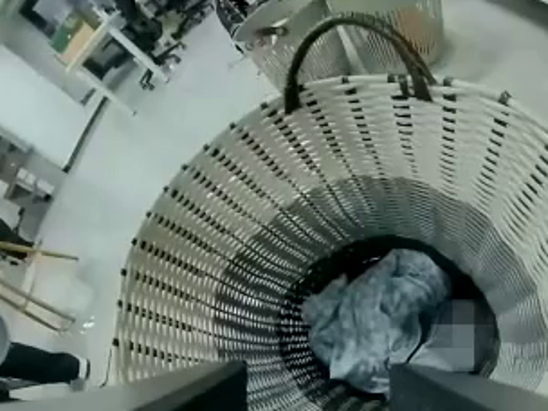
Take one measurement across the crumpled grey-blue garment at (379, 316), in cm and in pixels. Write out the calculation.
True size: about 19.2 cm
Endpoints: (329, 283), (419, 343)
Size in pixels = sqrt((419 - 329)^2 + (343 - 283)^2) = 108 px
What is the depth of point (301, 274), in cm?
49.2
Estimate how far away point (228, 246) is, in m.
0.382
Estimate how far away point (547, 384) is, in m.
0.162
